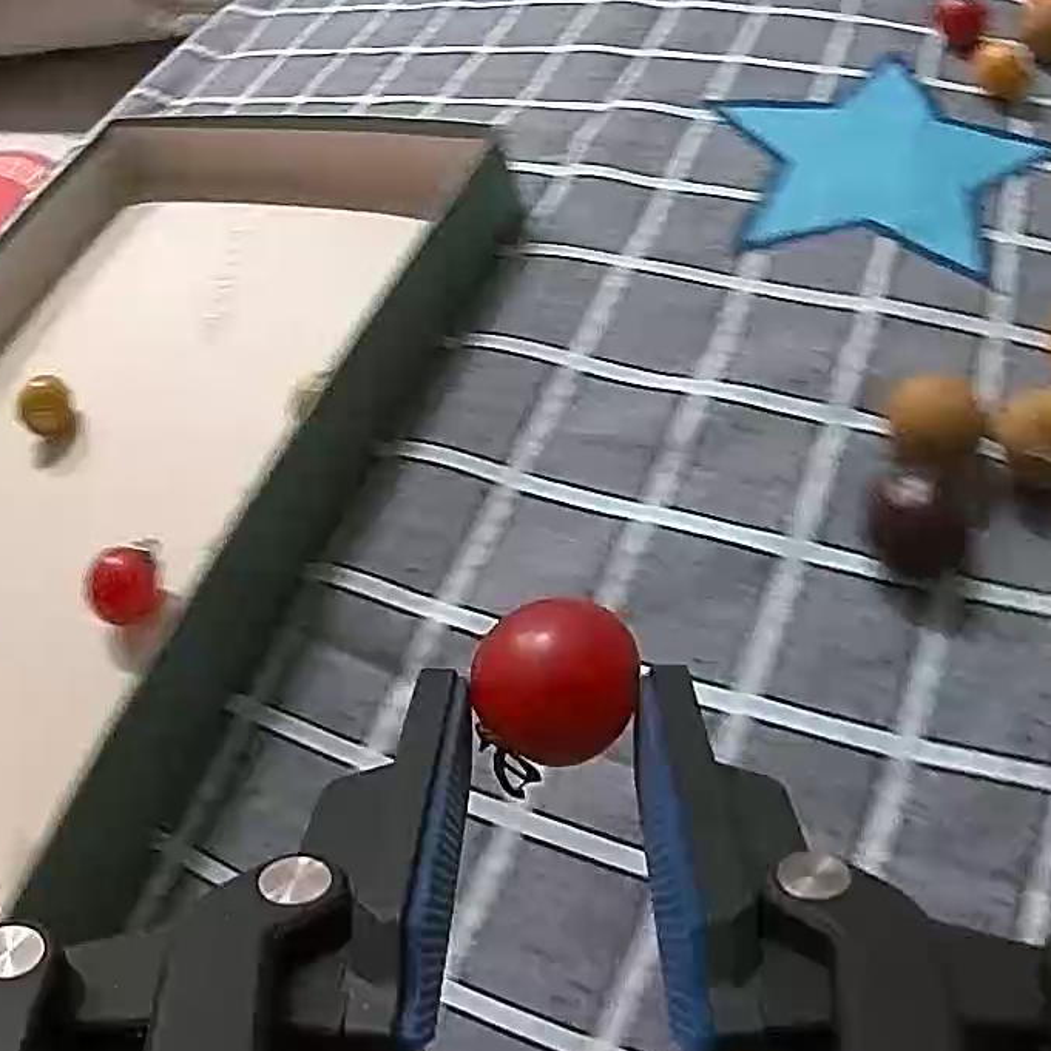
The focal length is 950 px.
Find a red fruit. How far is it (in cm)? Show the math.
Pixel: (556, 672)
Edges: (549, 764), (559, 598)
Size in the image = sqrt((559 - 549)^2 + (764 - 598)^2) = 166 px
Real size ≈ 2.1 cm
Distance from the camera = focal length * real size / size in the image = 950 * 2.1 / 166 = 12.0 cm
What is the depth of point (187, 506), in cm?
27.4
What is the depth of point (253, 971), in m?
0.063
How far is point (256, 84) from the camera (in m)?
0.433
